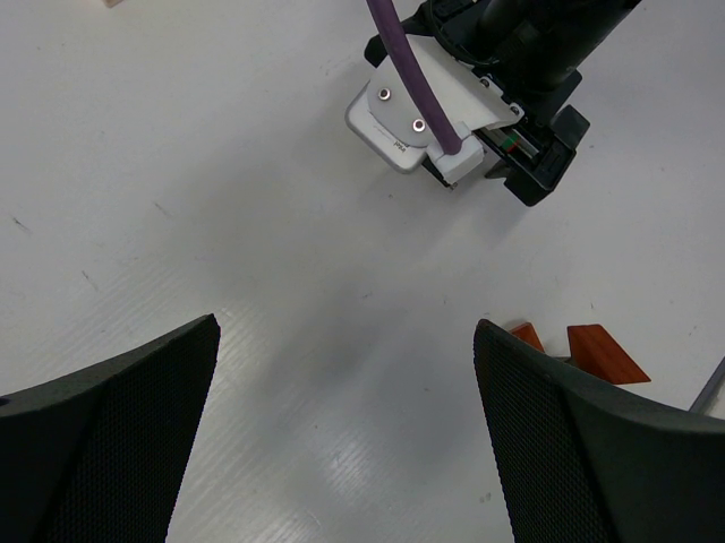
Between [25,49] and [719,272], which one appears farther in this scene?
[719,272]

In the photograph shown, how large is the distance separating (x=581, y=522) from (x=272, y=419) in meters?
0.238

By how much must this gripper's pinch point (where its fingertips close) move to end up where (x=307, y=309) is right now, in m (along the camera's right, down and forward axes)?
(-0.031, 0.006, 0.156)

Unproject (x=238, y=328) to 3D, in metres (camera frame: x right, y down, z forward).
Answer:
(-0.081, 0.036, 0.295)

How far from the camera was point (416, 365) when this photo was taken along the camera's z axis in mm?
311

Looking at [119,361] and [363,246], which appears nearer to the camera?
[119,361]

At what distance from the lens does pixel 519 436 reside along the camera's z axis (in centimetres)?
10.5

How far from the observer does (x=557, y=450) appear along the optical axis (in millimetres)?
84

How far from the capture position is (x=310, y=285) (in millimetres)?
309

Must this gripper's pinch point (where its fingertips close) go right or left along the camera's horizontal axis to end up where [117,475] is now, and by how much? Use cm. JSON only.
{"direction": "left", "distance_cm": 4.4}

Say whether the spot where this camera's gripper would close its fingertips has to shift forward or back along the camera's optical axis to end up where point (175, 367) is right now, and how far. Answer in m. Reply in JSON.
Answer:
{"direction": "back", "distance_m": 0.033}

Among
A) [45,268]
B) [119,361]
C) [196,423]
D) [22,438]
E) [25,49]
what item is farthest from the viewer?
[25,49]

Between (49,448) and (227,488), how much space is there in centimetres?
23.3

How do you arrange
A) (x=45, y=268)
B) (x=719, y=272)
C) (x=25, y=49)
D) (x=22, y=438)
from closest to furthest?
(x=22, y=438)
(x=45, y=268)
(x=25, y=49)
(x=719, y=272)

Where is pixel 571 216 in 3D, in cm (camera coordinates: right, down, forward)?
(17.0, -4.7, 35.5)

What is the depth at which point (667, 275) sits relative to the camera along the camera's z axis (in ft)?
1.183

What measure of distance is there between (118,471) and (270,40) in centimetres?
33.4

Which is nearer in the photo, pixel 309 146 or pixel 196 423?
pixel 196 423

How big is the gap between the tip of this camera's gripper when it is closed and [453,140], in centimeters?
9.1

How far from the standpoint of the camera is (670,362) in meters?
0.346

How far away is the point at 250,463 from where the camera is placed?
281 millimetres

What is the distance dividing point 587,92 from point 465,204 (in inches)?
6.38

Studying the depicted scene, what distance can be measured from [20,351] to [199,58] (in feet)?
0.769

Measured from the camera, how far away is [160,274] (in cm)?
29.3

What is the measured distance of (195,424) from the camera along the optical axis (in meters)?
0.131

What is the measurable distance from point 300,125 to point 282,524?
0.275 meters

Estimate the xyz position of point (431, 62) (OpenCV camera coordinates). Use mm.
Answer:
(30, -91, 189)
